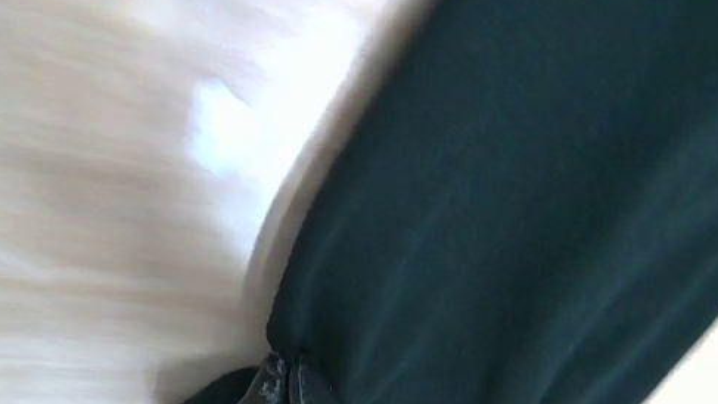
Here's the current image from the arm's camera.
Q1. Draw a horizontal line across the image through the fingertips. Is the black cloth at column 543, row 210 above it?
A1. Yes.

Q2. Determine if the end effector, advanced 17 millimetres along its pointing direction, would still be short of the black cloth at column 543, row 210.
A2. Yes.

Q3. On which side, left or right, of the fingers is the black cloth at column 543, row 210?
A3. Right.

